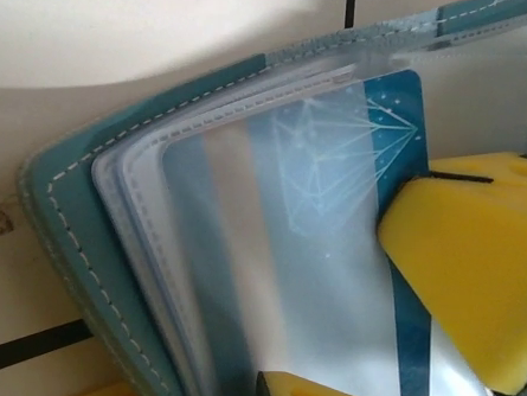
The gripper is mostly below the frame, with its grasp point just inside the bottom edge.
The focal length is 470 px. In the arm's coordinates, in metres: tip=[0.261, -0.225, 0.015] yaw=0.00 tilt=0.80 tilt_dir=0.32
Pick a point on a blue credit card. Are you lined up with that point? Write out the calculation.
Blue credit card: pixel (344, 172)
Where the gripper would land, going straight down: (217, 392)
Offset right in the image ≈ 0.024 m
Offset up in the image ≈ 0.043 m
Image right, in the arm's axes = (cos(yaw), sin(yaw)) = (cos(0.00), sin(0.00)) = (1.000, 0.000)
Image up, in the arm's axes = (-sin(yaw), cos(yaw)) = (0.000, 1.000)
Move = offset right * image right + offset up * image up = 0.024 * (1.000, 0.000) + 0.043 * (0.000, 1.000) = (0.024, 0.043) m
Goal = tip + move = (0.261, -0.225) + (0.024, 0.043) = (0.285, -0.182) m
Length of the move = sqrt(0.024^2 + 0.043^2) = 0.049 m
Lined up (within 0.02 m)? 0.049 >= 0.02, so no
